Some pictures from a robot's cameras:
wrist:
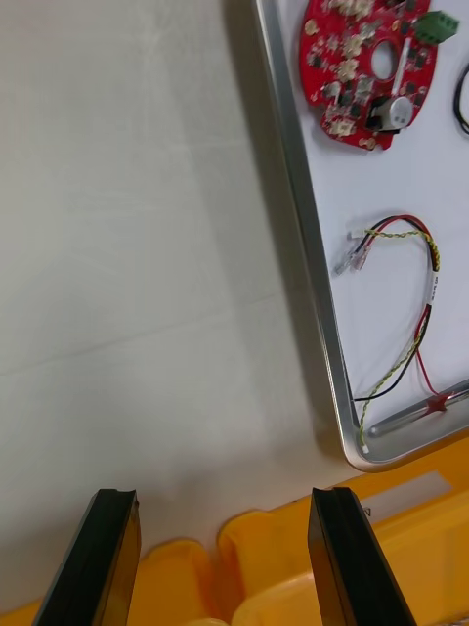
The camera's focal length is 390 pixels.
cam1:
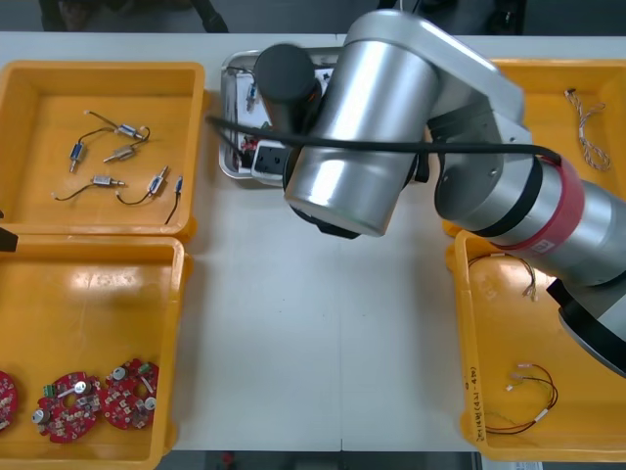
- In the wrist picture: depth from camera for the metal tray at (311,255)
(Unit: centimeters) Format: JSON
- {"answer_cm": 22.4}
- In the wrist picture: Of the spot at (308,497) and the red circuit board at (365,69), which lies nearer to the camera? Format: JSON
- {"answer": "red circuit board at (365,69)"}
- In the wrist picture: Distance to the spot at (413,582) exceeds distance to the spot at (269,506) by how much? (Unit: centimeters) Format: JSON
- {"answer_cm": 8.0}
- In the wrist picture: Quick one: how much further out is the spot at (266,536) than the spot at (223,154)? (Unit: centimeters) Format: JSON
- {"answer_cm": 7.4}
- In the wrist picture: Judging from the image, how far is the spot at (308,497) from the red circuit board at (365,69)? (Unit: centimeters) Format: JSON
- {"answer_cm": 30.0}
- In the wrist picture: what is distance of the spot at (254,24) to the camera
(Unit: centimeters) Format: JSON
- {"answer_cm": 19.1}
